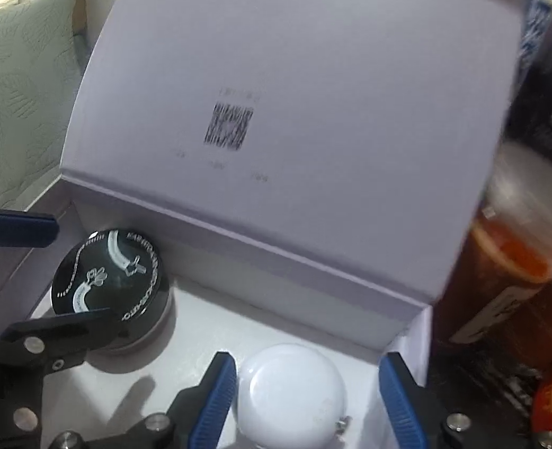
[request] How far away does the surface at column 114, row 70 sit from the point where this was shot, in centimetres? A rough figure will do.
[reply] 15 cm.
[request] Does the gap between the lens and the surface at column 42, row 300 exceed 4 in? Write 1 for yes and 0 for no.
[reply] 1
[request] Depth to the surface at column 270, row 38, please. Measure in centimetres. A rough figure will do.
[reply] 13 cm.
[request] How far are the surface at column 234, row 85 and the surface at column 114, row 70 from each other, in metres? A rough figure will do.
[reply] 0.08 m.
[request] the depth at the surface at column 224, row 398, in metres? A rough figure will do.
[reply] 0.09 m.
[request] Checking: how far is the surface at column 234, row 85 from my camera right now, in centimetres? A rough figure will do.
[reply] 14 cm.
